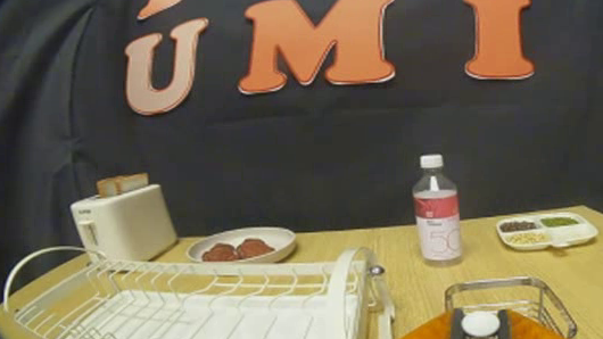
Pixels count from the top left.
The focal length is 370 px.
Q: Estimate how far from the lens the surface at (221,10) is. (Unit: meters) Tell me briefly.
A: From the lens, the surface at (221,10) is about 0.801 meters away.
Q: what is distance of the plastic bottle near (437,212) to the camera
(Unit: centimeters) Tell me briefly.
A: The depth of the plastic bottle near (437,212) is 46.6 centimeters.
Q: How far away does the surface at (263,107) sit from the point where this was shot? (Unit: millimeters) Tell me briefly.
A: The depth of the surface at (263,107) is 783 millimeters.
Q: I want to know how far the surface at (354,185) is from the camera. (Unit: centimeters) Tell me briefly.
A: The distance between the lens and the surface at (354,185) is 74.9 centimeters.
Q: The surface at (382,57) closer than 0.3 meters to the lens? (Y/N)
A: N.
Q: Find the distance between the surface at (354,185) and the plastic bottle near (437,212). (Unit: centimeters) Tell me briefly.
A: The surface at (354,185) and the plastic bottle near (437,212) are 29.3 centimeters apart.
